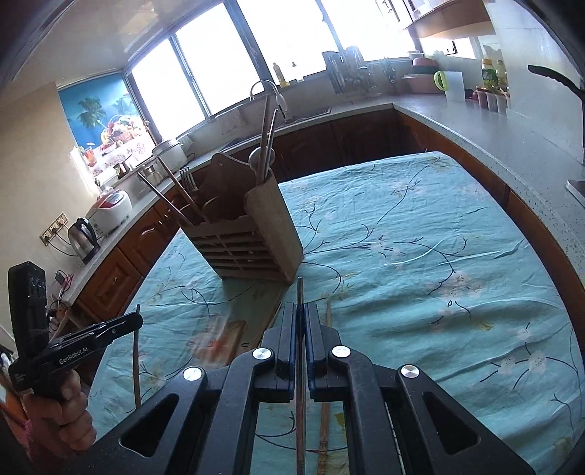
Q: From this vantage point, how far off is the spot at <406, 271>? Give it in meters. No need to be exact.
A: 0.25 m
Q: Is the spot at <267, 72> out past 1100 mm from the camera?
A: yep
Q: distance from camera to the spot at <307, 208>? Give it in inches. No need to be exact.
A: 17 in
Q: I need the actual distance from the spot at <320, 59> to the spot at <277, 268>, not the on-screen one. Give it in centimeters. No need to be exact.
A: 179 cm
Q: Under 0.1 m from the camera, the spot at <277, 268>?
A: nope
